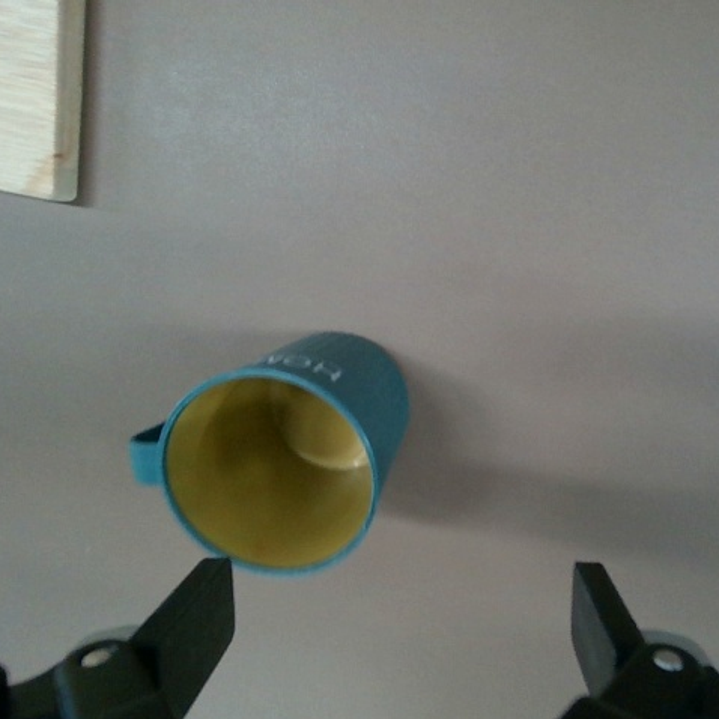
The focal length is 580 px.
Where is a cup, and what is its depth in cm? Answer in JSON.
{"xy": [271, 458], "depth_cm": 28.8}
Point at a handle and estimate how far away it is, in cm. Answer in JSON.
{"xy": [145, 444], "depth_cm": 23.4}
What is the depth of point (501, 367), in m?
0.288
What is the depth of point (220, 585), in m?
0.142
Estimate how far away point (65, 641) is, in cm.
35.3
